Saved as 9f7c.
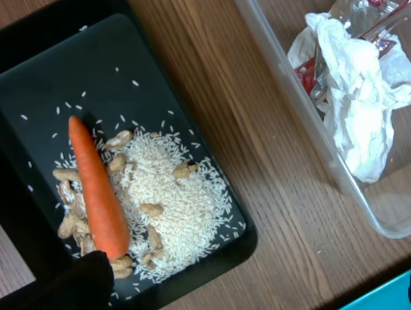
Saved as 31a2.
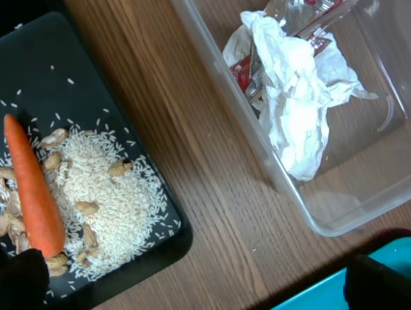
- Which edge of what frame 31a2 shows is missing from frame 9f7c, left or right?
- right
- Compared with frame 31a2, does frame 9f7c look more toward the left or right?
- left
